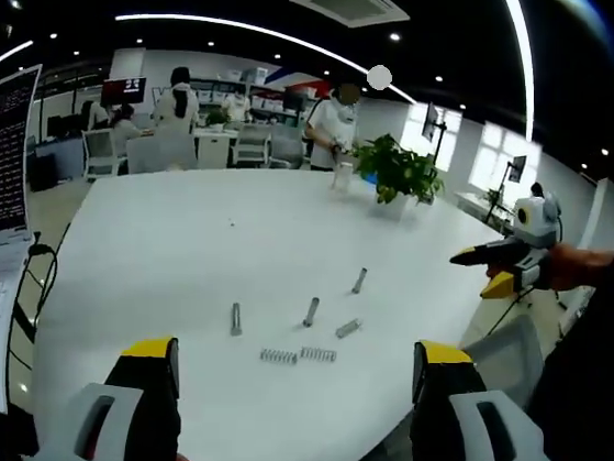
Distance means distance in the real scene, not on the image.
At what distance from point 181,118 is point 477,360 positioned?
2687 mm

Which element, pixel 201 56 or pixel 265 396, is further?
pixel 201 56

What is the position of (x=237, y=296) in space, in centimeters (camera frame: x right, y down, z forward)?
(-12.1, 11.6, 38.5)

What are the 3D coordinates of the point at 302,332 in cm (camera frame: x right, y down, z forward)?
(-0.6, 16.2, 34.4)

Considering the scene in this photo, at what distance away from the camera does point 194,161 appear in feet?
4.109

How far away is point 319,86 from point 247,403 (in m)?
7.044

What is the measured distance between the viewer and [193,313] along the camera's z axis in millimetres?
324

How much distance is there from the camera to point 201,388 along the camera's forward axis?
0.218 metres

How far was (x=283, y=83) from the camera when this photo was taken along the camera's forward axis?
5326 mm

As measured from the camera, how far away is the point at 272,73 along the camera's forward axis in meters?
5.056

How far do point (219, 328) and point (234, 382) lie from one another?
95mm

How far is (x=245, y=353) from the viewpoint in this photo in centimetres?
28.6

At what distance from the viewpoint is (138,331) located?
0.837ft

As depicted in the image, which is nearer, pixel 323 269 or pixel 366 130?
pixel 323 269

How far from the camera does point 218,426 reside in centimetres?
18.0

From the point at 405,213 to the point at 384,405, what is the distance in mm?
978

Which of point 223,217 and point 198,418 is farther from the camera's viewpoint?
point 223,217

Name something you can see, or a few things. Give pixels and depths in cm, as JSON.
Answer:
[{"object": "standing person", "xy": [334, 132], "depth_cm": 167.5}]
